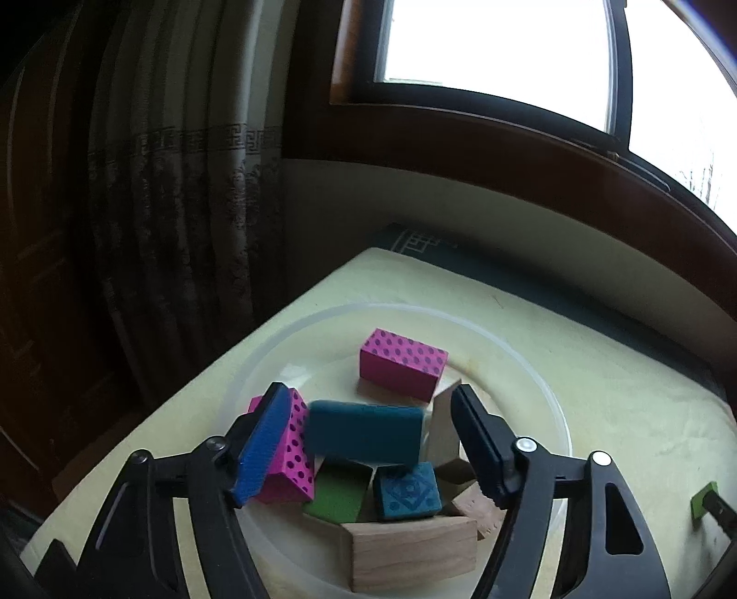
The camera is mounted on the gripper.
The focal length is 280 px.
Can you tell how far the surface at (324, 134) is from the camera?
Approximately 17.6 in

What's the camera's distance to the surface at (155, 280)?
Approximately 20.2 in

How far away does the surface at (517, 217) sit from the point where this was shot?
Approximately 14.9 in

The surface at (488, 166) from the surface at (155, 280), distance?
Approximately 27.8 in

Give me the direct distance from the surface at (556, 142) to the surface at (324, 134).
Approximately 15.6 in

